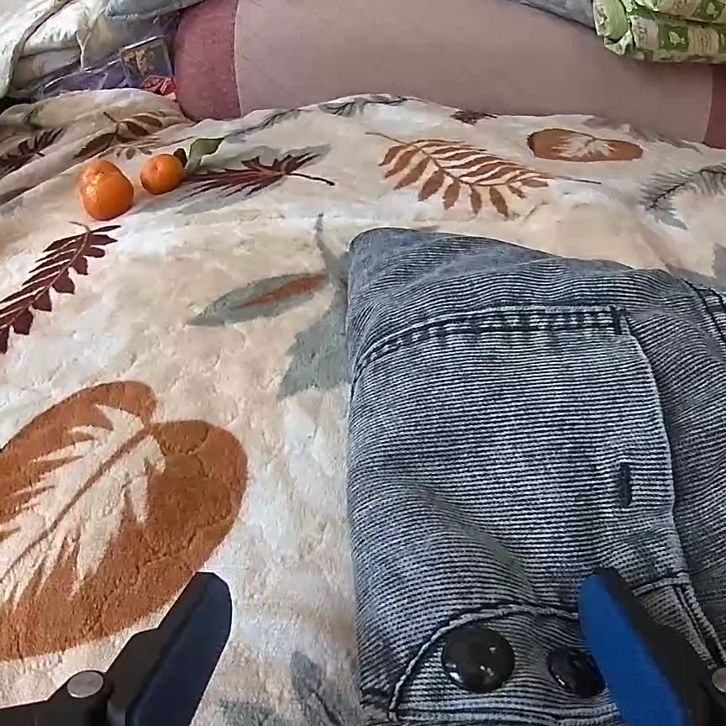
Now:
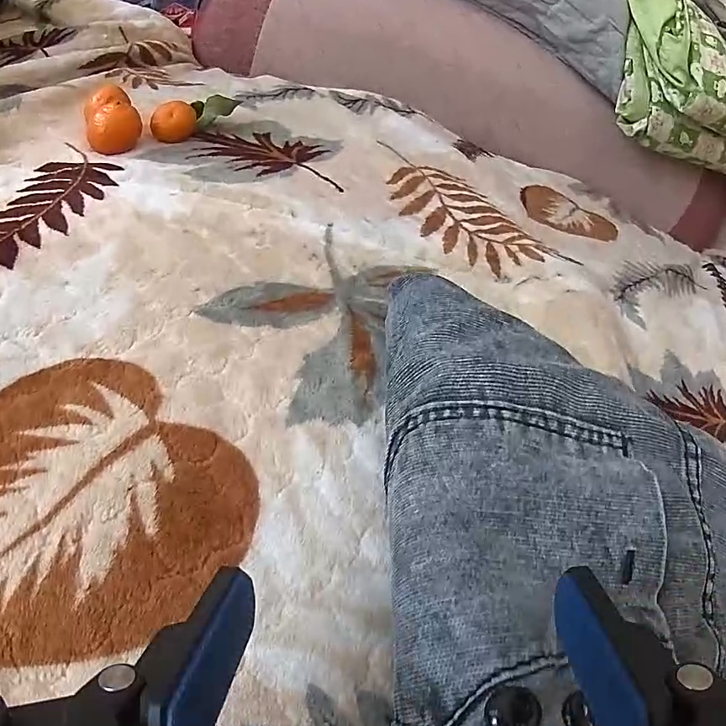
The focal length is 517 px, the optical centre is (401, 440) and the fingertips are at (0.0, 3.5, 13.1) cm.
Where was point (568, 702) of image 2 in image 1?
[556, 655]
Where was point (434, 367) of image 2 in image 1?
[377, 310]
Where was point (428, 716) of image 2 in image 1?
[382, 675]
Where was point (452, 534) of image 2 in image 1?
[393, 477]
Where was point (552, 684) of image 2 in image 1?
[530, 632]
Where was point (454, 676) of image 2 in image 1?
[405, 622]
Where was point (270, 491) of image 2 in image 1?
[259, 464]
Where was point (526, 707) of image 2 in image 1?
[493, 651]
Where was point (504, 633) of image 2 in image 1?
[463, 572]
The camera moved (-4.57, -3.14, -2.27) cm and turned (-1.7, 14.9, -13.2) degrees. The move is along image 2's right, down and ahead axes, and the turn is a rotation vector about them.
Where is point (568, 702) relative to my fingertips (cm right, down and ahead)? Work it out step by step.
Match in image 1: (556, 655)
Lens distortion: too large to triangulate
Depth by eye ≈ 11.3 cm
Right of the camera ≈ 4.2 cm
Down from the camera ≈ 6.6 cm
From the fingertips = (right, down, depth) - fingertips = (4.2, 6.6, 11.3) - (0.0, 3.5, 13.1) = (4.2, 3.1, -1.8) cm
If I closed now, would that point be between the fingertips? no
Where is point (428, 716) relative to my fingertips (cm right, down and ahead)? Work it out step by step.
Match in image 1: (382, 675)
Lens distortion: significant, but it mostly cancels in the depth
With the camera's turn undone = (382, 675) rotated by (1.7, -14.9, 13.2) degrees = (190, 643)
Disparity in x = 190 - 428 = -238 px
Pixels from centre = 190 - 401 = -211 px
Depth = (focal length × move right - pixels from centre × move ahead) / disparity = (517 × (-4.57) - (-211) × (-2.27)) / (-238) = (-2362.69 - 478.97) / (-238) = -2841.66 / (-238) = 11.9 cm
Right of the camera ≈ 0.7 cm
Down from the camera ≈ 7.1 cm
From the fingertips = (right, down, depth) - fingertips = (0.7, 7.1, 11.9) - (0.0, 3.5, 13.1) = (0.7, 3.6, -1.2) cm
If I closed now, would that point be between the fingertips? no
